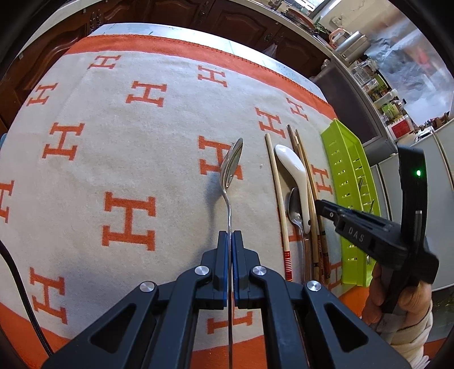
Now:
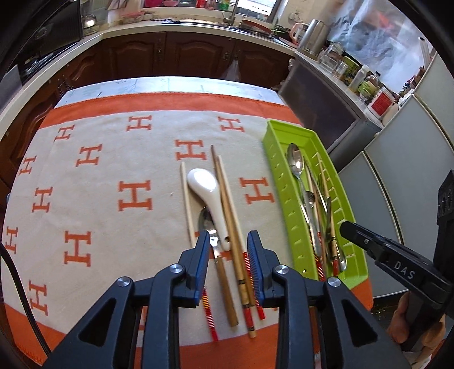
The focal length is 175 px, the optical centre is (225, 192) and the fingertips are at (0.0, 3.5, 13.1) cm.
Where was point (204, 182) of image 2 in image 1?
[296, 161]
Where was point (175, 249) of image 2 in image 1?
[269, 229]
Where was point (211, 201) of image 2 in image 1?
[301, 183]
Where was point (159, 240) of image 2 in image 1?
[254, 217]
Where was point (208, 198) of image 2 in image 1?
[299, 179]
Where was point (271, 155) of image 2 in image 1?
[332, 150]
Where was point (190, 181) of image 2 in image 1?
[281, 157]
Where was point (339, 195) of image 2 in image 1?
[373, 202]
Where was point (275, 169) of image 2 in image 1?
[336, 164]
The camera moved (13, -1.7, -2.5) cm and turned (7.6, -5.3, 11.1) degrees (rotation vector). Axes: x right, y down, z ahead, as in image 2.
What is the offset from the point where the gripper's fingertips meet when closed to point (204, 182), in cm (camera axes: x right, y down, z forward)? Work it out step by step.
Same point in image 1: (296, 161)
Lens distortion: small
Without the rotation = (296, 161) rotated by (-7.6, 5.3, -11.1) degrees = (309, 169)
Parallax in x = 309 - 204 = 105 px
Pixels from centre = 309 - 225 = 84 px
Depth = (focal length * move right - pixels from centre * move ahead) / parallax = (175 * 13 - 84 * (-2.5)) / 105 = (2275 - (-210)) / 105 = 2485 / 105 = 23.7 cm
Right of the camera = (x - centre x) * depth / focal length = (204 - 225) * 23.7 / 175 = -2.8 cm
Down from the camera = (y - centre y) * depth / focal length = (182 - 192) * 23.7 / 175 = -1.4 cm
From the fingertips = (right, down, depth) - fingertips = (-2.8, -1.4, 23.7) - (0.0, 3.5, 13.1) = (-2.8, -4.9, 10.6) cm
Would closing now pinch that exact spot? no
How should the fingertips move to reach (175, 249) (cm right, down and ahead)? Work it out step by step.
Same point in image 1: (269, 229)
Lens distortion: small
Without the rotation = (269, 229) rotated by (-7.6, 5.3, -11.1) degrees = (298, 244)
Parallax in x = 298 - 175 = 123 px
Pixels from centre = 298 - 225 = 73 px
Depth = (focal length * move right - pixels from centre * move ahead) / parallax = (175 * 13 - 73 * (-2.5)) / 123 = (2275 - (-182.5)) / 123 = 2457.5 / 123 = 20.0 cm
Right of the camera: about -6.2 cm
Down from the camera: about 7.0 cm
From the fingertips = (right, down, depth) - fingertips = (-6.2, 7.0, 20.0) - (0.0, 3.5, 13.1) = (-6.2, 3.5, 6.9) cm
Would closing now pinch that exact spot? no
